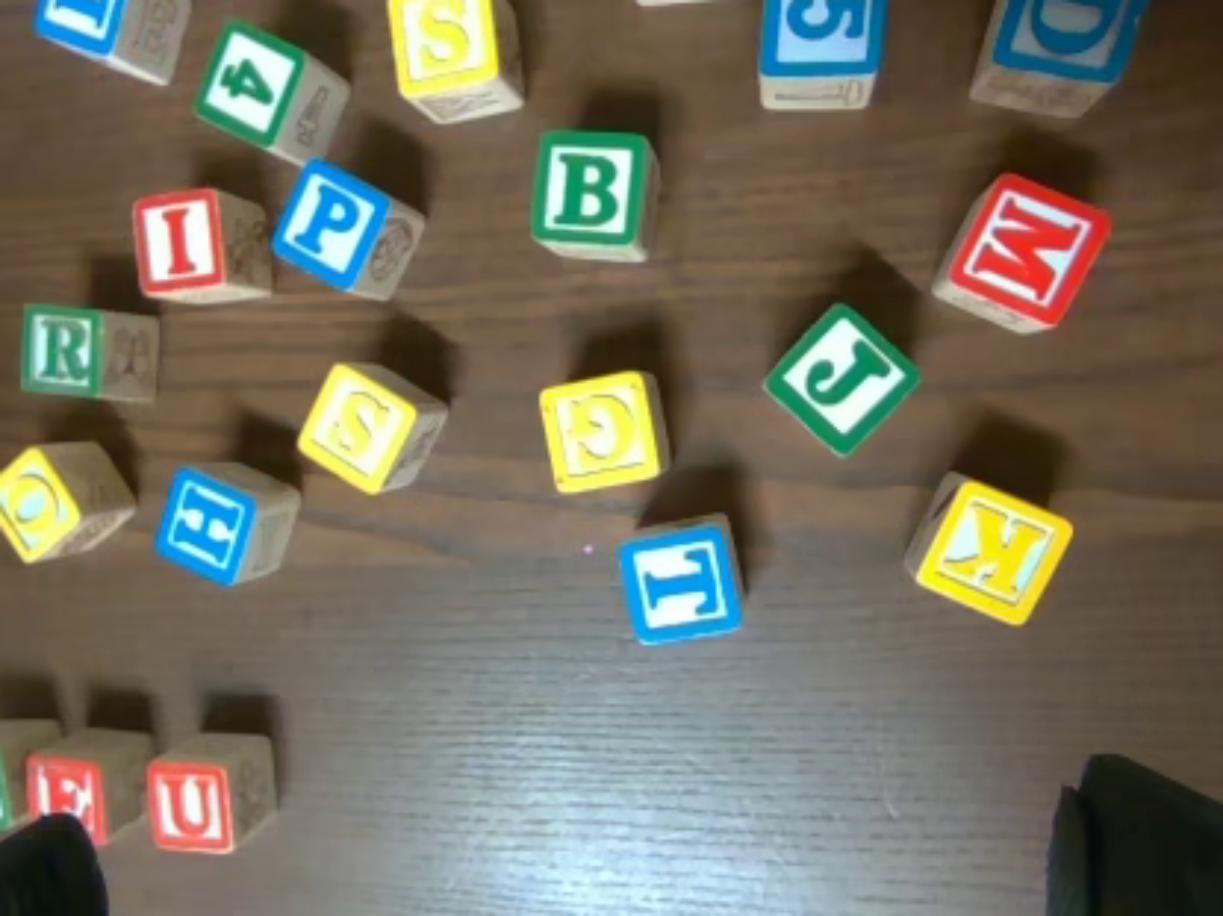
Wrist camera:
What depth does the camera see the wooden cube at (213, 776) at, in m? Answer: Approximately 0.312 m.
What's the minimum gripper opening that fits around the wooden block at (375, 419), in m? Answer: Approximately 0.037 m.
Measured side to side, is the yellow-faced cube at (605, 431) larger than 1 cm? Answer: Yep.
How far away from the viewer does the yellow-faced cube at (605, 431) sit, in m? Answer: Approximately 0.268 m.
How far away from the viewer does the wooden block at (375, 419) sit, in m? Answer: Approximately 0.284 m.
